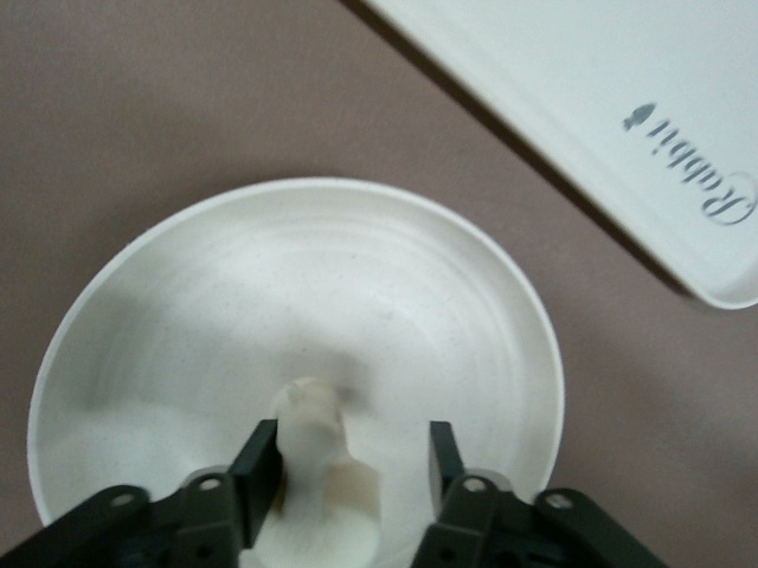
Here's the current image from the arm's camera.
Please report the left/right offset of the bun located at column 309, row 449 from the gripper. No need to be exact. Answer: Approximately 1 cm left.
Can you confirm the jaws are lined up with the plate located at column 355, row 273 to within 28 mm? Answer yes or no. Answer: No.
